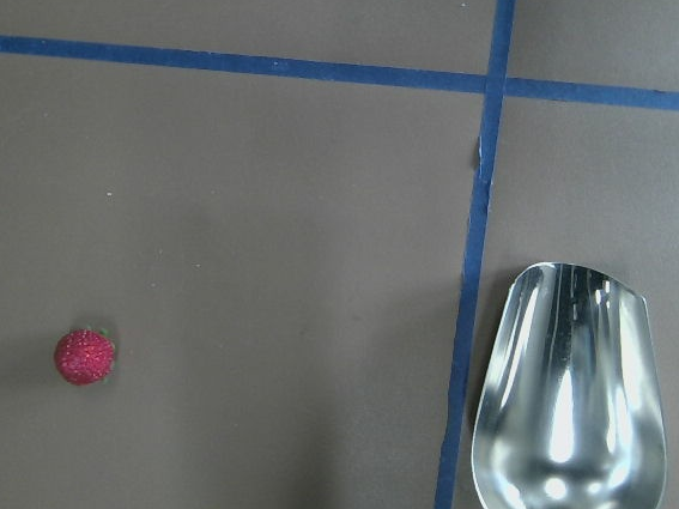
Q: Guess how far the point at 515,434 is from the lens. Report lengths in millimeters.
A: 303mm.
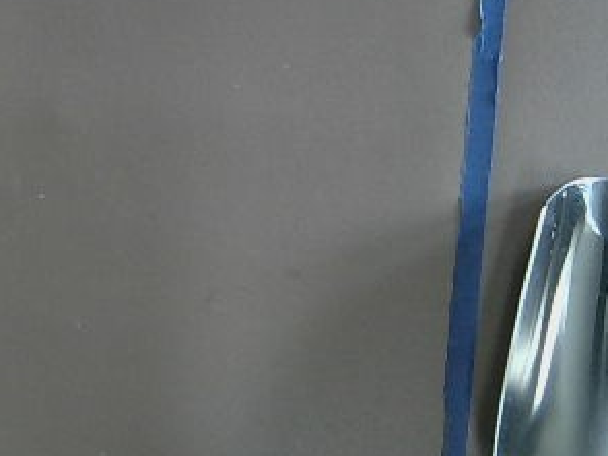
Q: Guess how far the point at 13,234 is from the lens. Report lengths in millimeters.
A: 344mm.
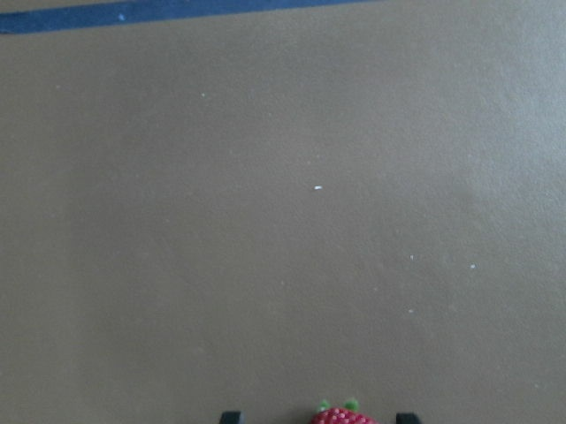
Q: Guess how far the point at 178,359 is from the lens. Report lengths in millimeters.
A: 154mm.
